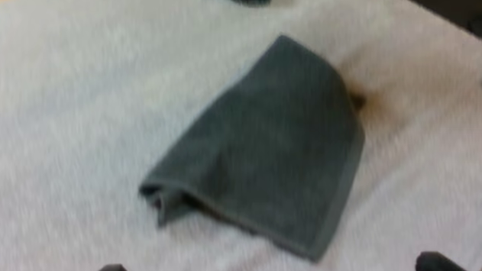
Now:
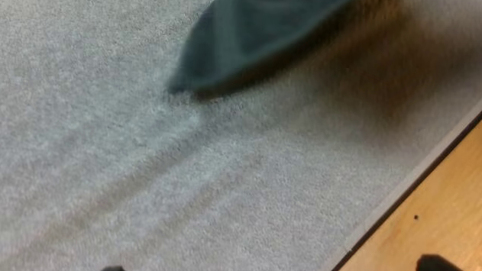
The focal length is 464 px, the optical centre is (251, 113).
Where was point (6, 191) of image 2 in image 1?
out of view
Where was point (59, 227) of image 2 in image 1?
out of view
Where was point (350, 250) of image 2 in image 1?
out of view
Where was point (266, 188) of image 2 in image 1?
out of view
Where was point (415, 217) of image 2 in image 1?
out of view
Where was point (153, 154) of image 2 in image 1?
out of view
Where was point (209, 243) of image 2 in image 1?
out of view
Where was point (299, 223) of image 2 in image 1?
out of view
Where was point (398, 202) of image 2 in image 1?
out of view
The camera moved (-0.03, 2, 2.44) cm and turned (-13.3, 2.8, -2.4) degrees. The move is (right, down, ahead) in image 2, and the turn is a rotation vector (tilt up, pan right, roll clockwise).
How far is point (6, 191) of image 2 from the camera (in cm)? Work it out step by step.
In image 1: out of view, so can't triangulate
Depth by eye: about 33.5 cm
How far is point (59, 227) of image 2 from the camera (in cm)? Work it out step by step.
In image 1: out of view, so can't triangulate
Depth by eye: about 32.9 cm
